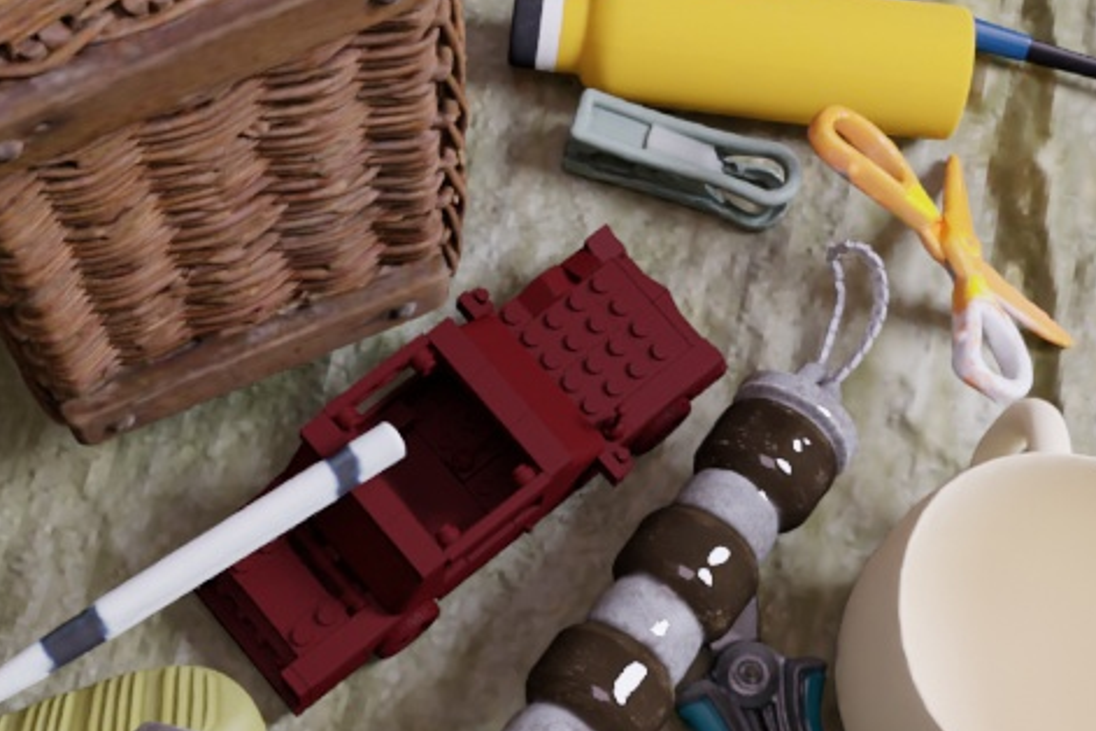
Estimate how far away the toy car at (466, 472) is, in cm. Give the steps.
Opposite edges: (234, 643), (671, 293)
Real size across the line of sight ≈ 16.5 cm
Size in pixels = sqrt((671 - 234)^2 + (643 - 293)^2) = 560 px
Focal length ≈ 2140 px
Distance from the camera = focal length * real size / size in pixels = 2140 * 16.5 / 560 = 63.1 cm
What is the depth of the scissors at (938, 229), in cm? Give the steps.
Opposite edges: (838, 106), (1023, 397)
Real size across the line of sight ≈ 10.4 cm
Size in pixels = sqrt((1023 - 838)^2 + (397 - 106)^2) = 345 px
Distance from the camera = focal length * real size / size in pixels = 2140 * 10.4 / 345 = 64.5 cm
